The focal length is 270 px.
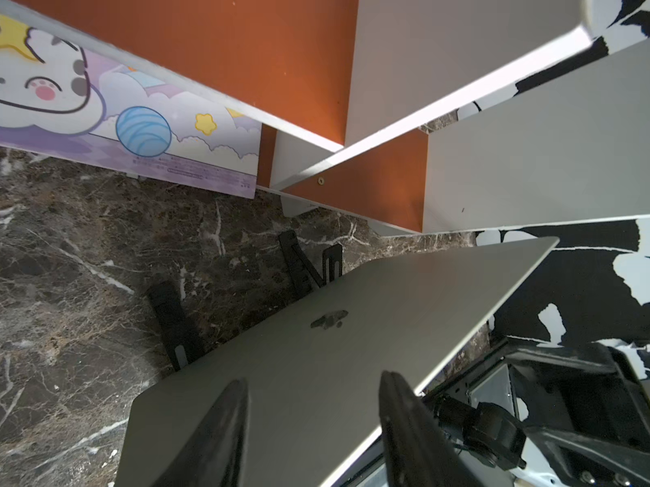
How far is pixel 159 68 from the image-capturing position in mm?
119

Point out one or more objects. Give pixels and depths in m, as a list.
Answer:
- black stand (173,329): 0.321 m

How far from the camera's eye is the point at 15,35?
172 millimetres

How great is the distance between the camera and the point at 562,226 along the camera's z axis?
647 millimetres

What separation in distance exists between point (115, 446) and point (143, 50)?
375 millimetres

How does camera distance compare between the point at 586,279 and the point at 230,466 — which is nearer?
the point at 230,466

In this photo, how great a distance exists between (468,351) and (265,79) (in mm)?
732

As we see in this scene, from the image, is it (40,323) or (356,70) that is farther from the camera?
(40,323)

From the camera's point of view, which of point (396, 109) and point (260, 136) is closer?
point (396, 109)

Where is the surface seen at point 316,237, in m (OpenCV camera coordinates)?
(-0.016, -0.011, 0.456)

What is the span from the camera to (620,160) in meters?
0.255

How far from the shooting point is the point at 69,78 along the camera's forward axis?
18.8 centimetres

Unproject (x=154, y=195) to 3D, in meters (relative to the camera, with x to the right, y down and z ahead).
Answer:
(-0.211, -0.056, 0.325)

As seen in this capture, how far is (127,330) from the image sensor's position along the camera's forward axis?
0.305 meters

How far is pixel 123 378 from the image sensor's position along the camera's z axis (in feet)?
0.989

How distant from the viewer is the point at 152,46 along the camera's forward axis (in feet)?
0.382

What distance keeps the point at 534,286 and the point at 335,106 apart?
0.757 metres

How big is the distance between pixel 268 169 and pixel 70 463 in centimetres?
35.4
